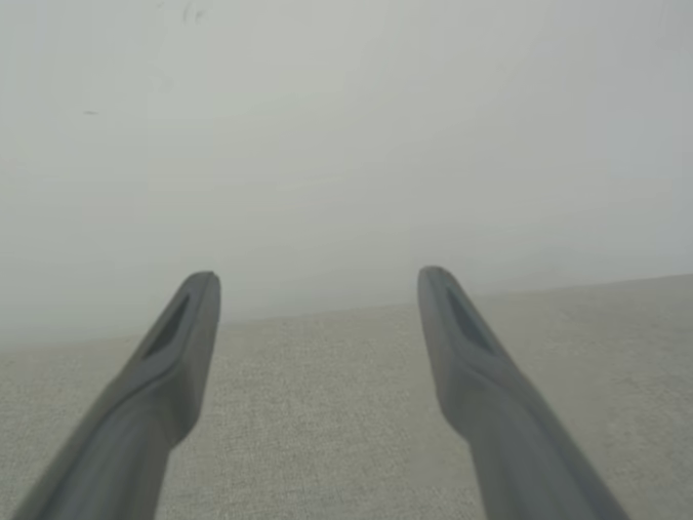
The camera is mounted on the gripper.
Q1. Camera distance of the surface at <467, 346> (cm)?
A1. 8.2 centimetres

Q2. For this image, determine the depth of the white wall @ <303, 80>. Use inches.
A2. 20.6 inches

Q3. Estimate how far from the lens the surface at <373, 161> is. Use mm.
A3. 582 millimetres

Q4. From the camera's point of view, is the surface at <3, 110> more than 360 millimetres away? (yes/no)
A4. yes

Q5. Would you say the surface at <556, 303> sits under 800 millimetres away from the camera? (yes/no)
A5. yes

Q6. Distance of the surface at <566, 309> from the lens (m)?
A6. 0.465 metres

